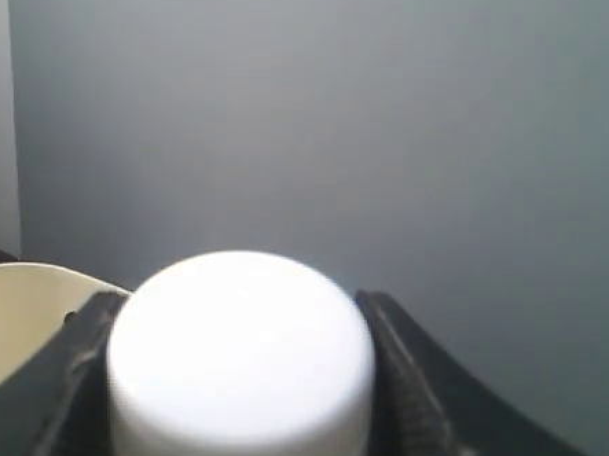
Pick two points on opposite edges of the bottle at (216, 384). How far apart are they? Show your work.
True size ≈ 3.4 cm
Endpoints: (110, 384), (371, 384)
Size in pixels = 371 - 110 = 261 px
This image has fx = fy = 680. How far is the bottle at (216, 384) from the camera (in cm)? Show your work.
Depth = focal length × true size / size in pixels = 680 × 3.4 / 261 = 8.9 cm
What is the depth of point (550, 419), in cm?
66.0
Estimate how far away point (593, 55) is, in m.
0.571
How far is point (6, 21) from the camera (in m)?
1.041
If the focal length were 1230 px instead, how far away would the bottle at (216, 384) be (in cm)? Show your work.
Depth = focal length × true size / size in pixels = 1230 × 3.4 / 261 = 16.0 cm
